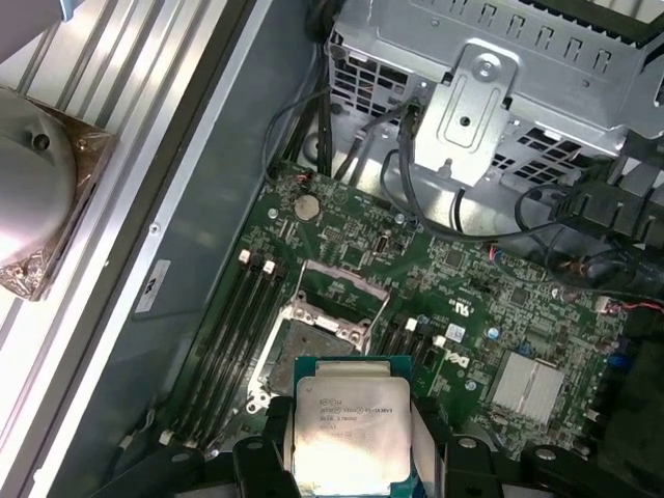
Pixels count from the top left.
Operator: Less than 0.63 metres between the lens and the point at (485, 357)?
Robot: Yes
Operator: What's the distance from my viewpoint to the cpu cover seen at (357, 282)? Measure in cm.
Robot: 32.3 centimetres
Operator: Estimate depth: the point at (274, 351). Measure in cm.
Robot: 31.9 centimetres
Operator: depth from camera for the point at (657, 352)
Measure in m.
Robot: 0.273 metres
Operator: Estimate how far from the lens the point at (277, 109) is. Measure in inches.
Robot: 11.5 inches
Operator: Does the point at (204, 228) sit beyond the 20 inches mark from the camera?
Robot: No
